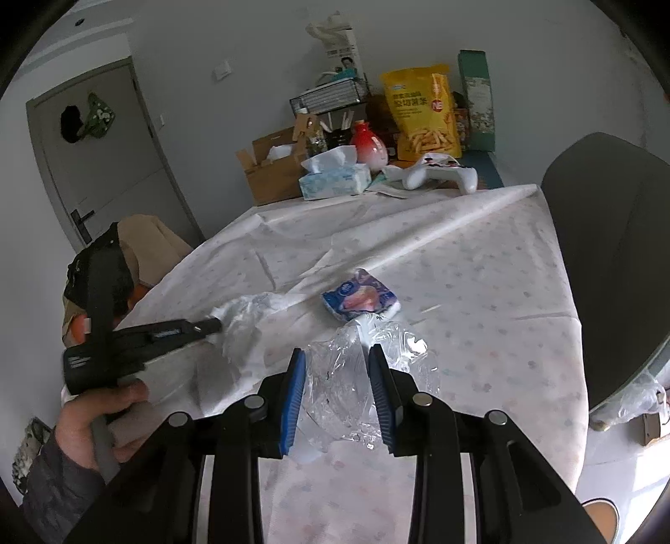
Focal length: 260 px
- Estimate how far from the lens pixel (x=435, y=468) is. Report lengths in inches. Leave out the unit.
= 1.8
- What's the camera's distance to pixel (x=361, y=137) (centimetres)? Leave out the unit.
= 56.4
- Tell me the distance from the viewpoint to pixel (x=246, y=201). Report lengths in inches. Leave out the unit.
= 52.8
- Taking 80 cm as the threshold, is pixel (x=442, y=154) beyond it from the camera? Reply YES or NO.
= NO.
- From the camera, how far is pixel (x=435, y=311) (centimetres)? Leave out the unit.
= 23.6
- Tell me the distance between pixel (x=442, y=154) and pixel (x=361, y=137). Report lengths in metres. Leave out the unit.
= 0.207
